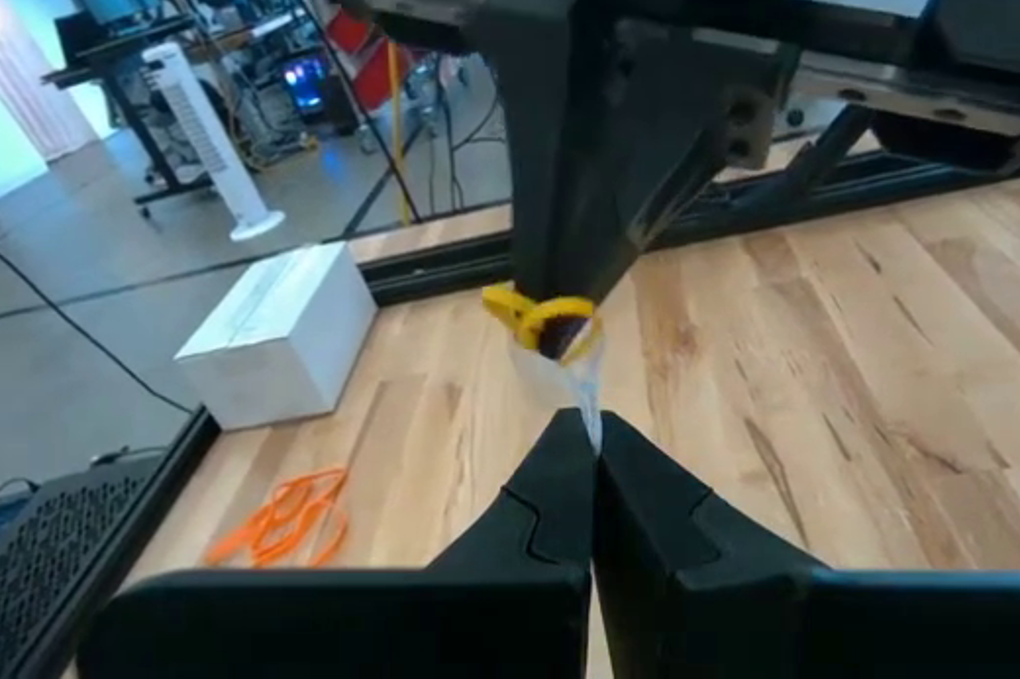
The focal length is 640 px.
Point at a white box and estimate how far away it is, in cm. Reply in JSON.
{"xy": [265, 358], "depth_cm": 48.1}
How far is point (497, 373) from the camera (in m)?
0.496
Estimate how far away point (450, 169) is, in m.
3.192
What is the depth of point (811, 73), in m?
0.141
